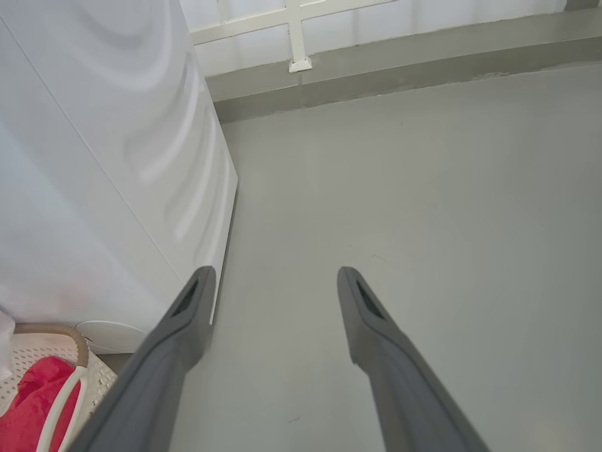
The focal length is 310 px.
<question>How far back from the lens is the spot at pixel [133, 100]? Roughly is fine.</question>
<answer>33 centimetres</answer>
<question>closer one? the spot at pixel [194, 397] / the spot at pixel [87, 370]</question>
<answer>The spot at pixel [87, 370]</answer>
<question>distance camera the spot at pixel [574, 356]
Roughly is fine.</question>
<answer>40 centimetres</answer>
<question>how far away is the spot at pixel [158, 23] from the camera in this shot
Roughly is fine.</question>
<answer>41 centimetres</answer>
